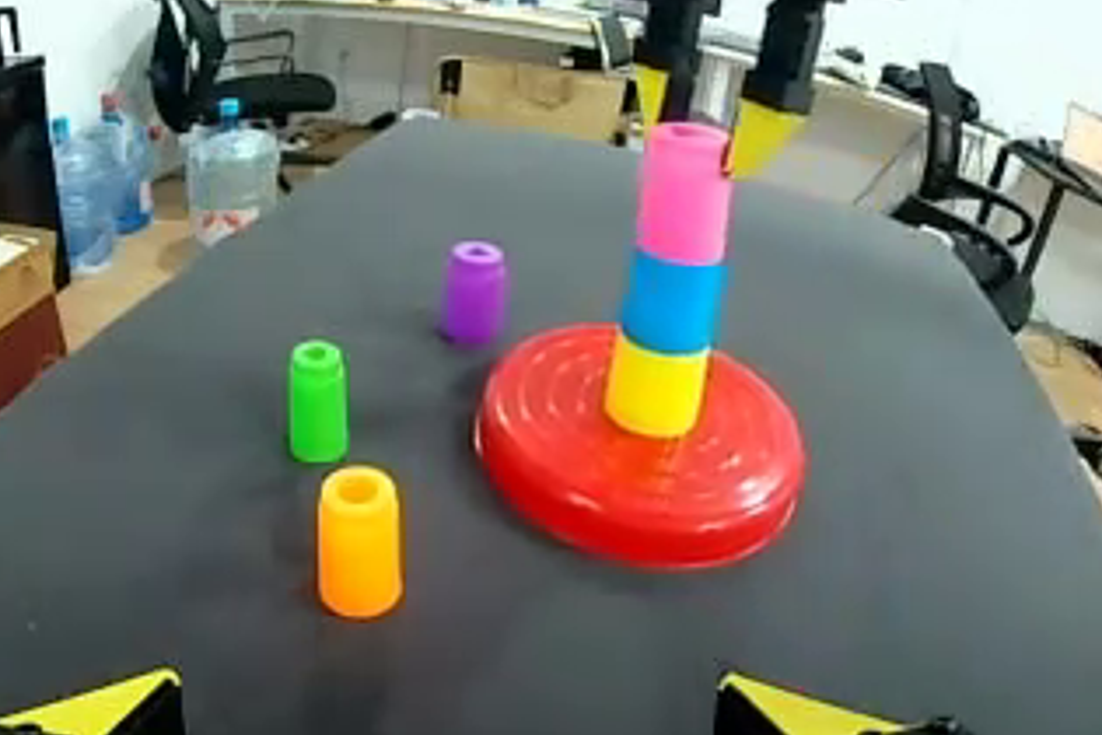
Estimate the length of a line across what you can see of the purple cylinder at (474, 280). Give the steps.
Actual size ≈ 6.3 cm
Endpoints: (474, 243), (474, 344)
Size in the image = 344 − 243 = 101 px
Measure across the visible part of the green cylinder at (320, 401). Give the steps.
Actual size ≈ 5.9 cm
Endpoints: (320, 341), (320, 463)
Size in the image = 463 − 341 = 122 px
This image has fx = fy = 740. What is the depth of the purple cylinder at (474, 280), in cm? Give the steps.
Depth = focal length × actual size / size in the image = 740 × 6.3 / 101 = 46.2 cm
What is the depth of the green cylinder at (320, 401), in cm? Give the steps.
Depth = focal length × actual size / size in the image = 740 × 5.9 / 122 = 35.8 cm
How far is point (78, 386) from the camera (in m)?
0.387
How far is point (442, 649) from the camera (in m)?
0.272
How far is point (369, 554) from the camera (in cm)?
26.3
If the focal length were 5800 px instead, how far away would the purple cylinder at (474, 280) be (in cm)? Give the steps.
Depth = focal length × actual size / size in the image = 5800 × 6.3 / 101 = 361.8 cm
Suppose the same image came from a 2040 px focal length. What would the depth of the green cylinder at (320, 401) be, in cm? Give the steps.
Depth = focal length × actual size / size in the image = 2040 × 5.9 / 122 = 98.7 cm
